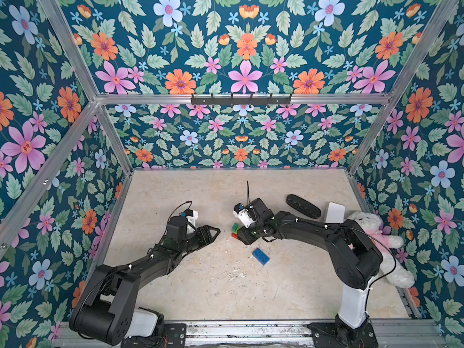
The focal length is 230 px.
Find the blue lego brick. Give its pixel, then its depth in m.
(263, 258), 0.904 m
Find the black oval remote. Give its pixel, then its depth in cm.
(295, 201), 105.8 cm
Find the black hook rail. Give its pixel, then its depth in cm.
(268, 100), 93.2 cm
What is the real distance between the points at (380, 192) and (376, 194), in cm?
2.7
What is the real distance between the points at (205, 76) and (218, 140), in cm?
30.7
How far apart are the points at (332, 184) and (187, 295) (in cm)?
85.1
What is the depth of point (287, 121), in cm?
105.2
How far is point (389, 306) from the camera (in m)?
0.810
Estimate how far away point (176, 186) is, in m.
1.152
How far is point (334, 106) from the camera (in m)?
0.992
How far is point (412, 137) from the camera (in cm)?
86.4
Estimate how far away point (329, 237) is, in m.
0.533
